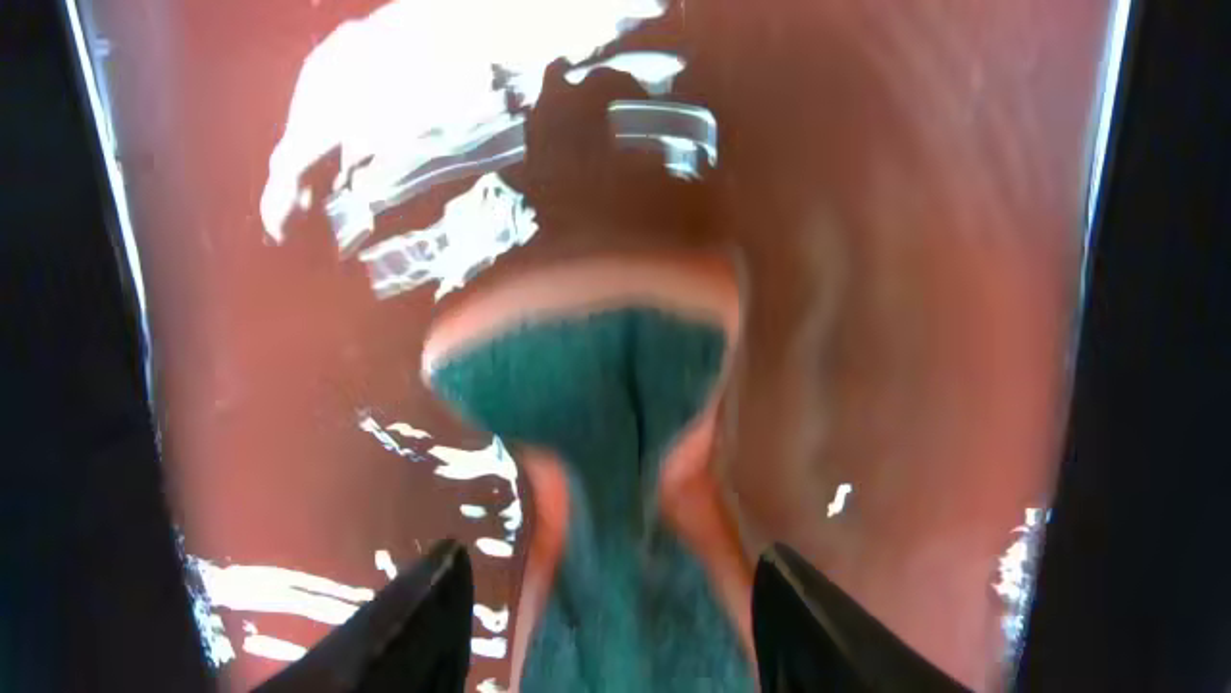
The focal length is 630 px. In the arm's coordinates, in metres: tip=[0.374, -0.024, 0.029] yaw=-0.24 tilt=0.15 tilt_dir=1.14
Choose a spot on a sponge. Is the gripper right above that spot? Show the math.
Sponge: pixel (587, 385)
Spot straight below the gripper: (608, 563)
Offset right in the picture: about -0.003 m
Offset up in the picture: about 0.029 m
Picture right, in the arm's axes = (cos(yaw), sin(yaw)) = (cos(-0.24), sin(-0.24)) = (0.971, -0.238)
Picture up, in the arm's axes = (-sin(yaw), cos(yaw)) = (0.238, 0.971)
Move = offset right * picture right + offset up * picture up = -0.003 * (0.971, -0.238) + 0.029 * (0.238, 0.971) = (0.004, 0.029) m
Target = tip + move = (0.374, -0.024) + (0.004, 0.029) = (0.378, 0.005) m
Distance to move = sqrt(0.004^2 + 0.029^2) = 0.029 m
Lined up (within 0.02 m)? 0.029 >= 0.02, so no
